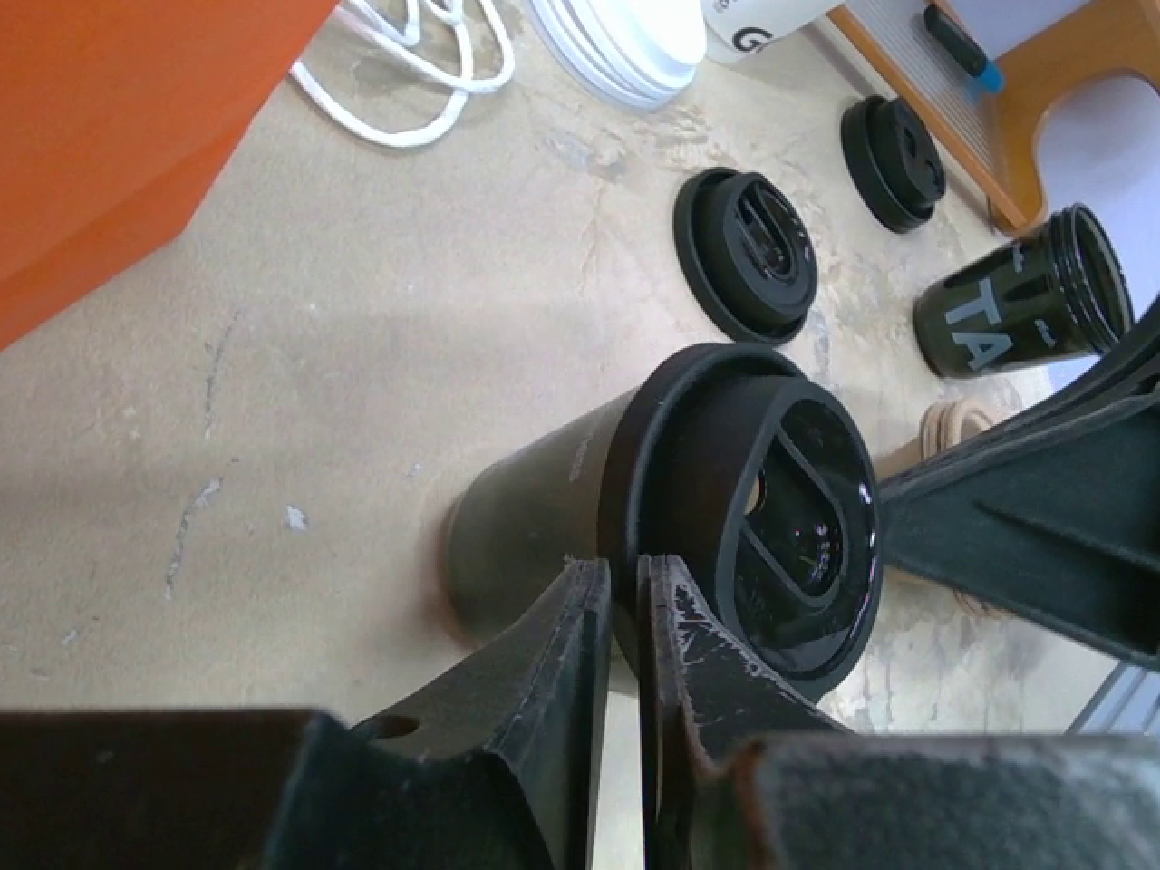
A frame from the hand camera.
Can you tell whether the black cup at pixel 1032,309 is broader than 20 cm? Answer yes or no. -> No.
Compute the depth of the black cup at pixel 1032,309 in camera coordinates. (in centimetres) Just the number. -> 43.2
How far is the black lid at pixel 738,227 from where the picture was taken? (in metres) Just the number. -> 0.347
